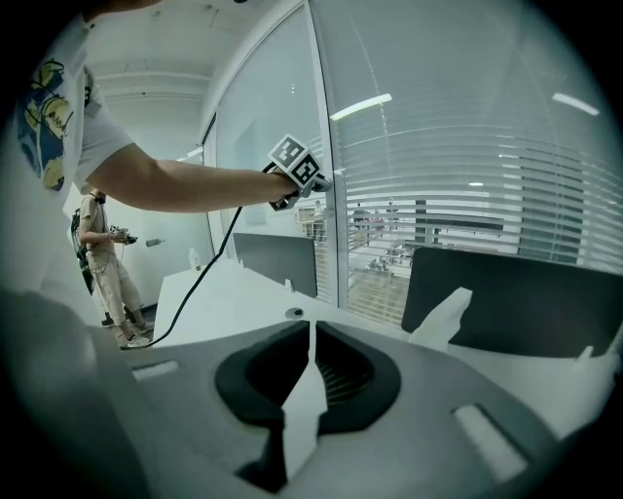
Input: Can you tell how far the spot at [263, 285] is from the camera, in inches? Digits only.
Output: 28.0
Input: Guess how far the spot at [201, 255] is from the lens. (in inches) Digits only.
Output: 81.9
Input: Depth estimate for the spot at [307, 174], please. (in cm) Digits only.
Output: 28.8
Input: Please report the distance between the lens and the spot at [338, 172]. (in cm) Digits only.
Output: 41.5
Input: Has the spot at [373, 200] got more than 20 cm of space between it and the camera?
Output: Yes
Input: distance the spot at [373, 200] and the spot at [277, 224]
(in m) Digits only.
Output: 0.438
